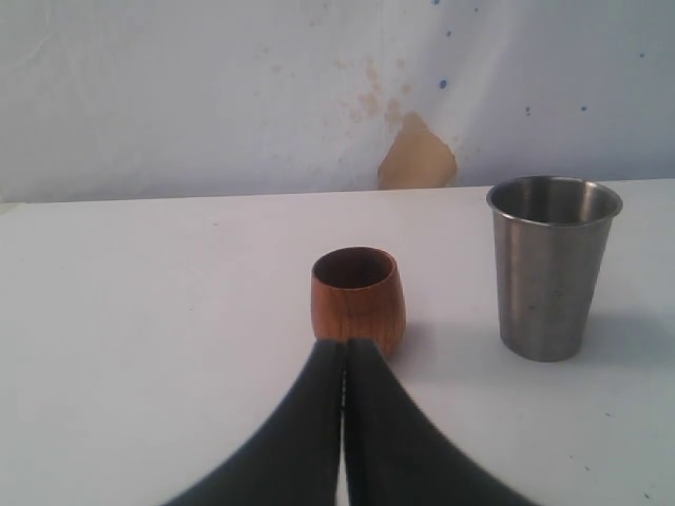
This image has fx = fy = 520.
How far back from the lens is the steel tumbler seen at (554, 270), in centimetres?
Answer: Roughly 35.2 centimetres.
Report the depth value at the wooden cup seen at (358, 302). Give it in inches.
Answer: Roughly 15.1 inches.
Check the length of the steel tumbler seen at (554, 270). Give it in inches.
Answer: Roughly 5.6 inches.
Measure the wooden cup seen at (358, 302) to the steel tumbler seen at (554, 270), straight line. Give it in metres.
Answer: Roughly 0.137 metres.
